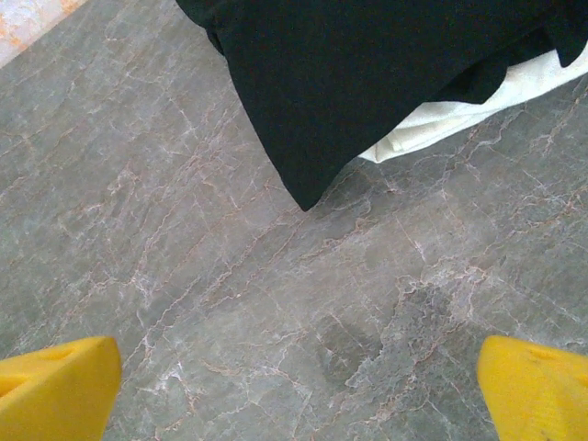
distance from camera to the black t-shirt at column 386, row 73:
6.4 inches
point column 274, row 370 camera distance:
8.4 inches
measured depth of point column 130, row 258:
10.5 inches
the white cloth at column 503, row 96 depth value:
7.1 inches
distant one of point column 209, row 158, point column 465, row 205:
point column 209, row 158
point column 130, row 258 to the white cloth at column 503, row 96 dist:
10.3 inches
